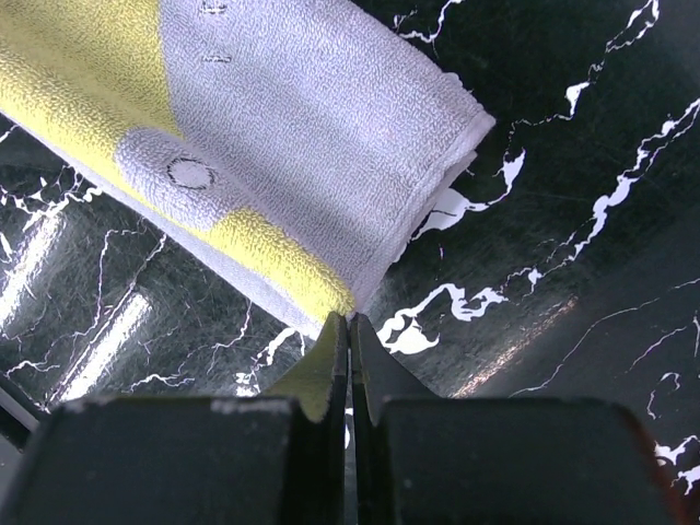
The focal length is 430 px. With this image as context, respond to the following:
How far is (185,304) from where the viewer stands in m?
0.22

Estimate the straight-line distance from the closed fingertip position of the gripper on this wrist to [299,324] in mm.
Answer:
26

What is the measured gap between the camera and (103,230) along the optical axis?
21.7 cm

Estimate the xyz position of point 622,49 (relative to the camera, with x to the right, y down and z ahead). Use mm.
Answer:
(96, -78, 151)

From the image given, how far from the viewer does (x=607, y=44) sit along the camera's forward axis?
0.15 m

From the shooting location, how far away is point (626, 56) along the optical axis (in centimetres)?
15.2

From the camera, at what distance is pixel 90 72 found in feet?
0.53

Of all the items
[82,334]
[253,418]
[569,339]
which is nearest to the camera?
[253,418]

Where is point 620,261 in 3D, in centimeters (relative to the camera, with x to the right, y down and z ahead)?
(10.7, -0.2, 17.0)

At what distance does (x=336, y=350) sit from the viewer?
0.347 ft

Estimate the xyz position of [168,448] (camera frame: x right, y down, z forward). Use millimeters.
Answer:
(-14, 14, 32)

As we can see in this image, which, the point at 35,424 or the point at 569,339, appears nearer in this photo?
the point at 569,339

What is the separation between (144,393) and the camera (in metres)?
0.24

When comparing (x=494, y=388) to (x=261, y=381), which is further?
(x=261, y=381)

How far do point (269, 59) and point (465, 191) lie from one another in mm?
94

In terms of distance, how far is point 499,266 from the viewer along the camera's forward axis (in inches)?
7.10

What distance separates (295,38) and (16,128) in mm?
157

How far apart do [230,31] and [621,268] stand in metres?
0.18

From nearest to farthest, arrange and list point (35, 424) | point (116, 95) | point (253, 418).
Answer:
point (253, 418) → point (116, 95) → point (35, 424)

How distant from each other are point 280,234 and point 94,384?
0.590 feet

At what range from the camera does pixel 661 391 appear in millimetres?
180

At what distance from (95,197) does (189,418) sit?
0.22 m

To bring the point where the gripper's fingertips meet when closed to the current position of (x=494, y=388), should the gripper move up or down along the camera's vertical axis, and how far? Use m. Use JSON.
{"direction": "down", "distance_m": 0.036}

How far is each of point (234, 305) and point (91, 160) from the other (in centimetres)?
9.4

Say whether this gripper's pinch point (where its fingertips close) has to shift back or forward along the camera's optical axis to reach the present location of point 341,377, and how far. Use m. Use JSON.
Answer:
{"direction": "back", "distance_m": 0.058}

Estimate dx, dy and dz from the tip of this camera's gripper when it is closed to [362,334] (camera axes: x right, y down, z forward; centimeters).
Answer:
(0.4, -0.1, -3.0)
